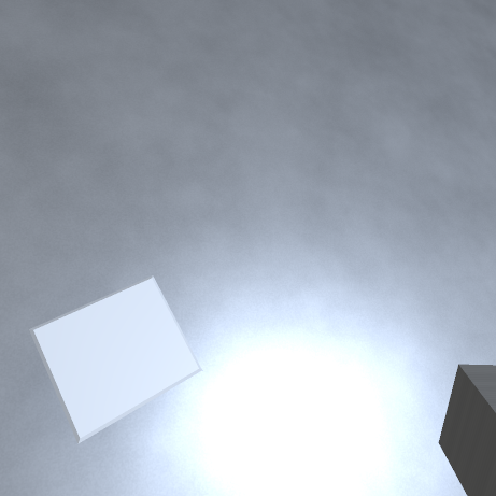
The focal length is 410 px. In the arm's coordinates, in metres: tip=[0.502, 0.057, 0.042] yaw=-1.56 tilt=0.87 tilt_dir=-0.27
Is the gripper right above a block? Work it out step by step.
Block: at (114, 355)
Going straight down, the gripper lands at: (142, 412)
Offset right in the image ≈ -0.015 m
Offset up in the image ≈ 0.012 m
Image right, in the arm's axes = (cos(yaw), sin(yaw)) = (cos(-1.56), sin(-1.56)) = (0.011, -1.000)
Image up, in the arm's axes = (-sin(yaw), cos(yaw)) = (1.000, 0.011)
Move = offset right * image right + offset up * image up = -0.015 * (0.011, -1.000) + 0.012 * (1.000, 0.011) = (0.012, 0.015) m
Goal = tip + move = (0.502, 0.057) + (0.012, 0.015) = (0.514, 0.072) m
Length of the move = sqrt(0.012^2 + 0.015^2) = 0.019 m
Lined up (within 0.02 m)? 0.019 < 0.02, so yes
